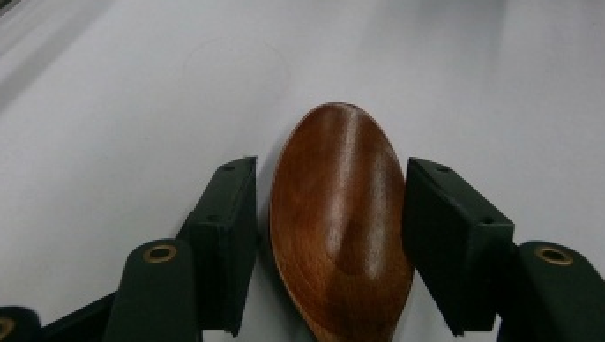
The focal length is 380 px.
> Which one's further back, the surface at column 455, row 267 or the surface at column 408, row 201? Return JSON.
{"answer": "surface at column 408, row 201"}
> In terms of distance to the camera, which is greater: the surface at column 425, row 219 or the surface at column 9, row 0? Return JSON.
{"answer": "surface at column 9, row 0"}
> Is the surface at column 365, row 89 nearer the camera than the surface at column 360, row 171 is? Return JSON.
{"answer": false}
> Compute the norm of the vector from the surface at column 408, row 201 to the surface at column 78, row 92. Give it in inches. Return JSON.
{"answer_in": 4.6}
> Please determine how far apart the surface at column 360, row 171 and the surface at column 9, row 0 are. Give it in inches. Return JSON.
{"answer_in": 5.9}
